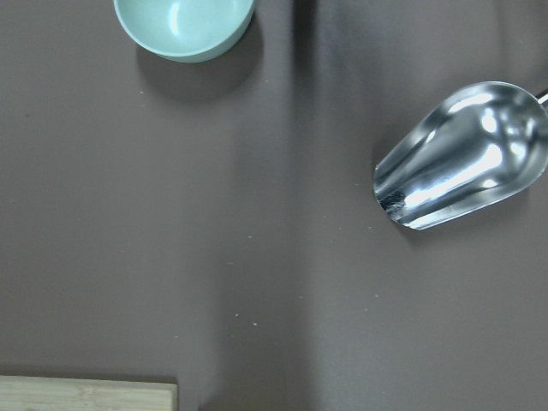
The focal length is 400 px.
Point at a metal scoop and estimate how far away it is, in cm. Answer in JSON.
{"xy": [478, 150], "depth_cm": 34.4}
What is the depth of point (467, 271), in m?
0.36
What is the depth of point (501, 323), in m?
0.36
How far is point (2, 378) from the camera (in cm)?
39.9
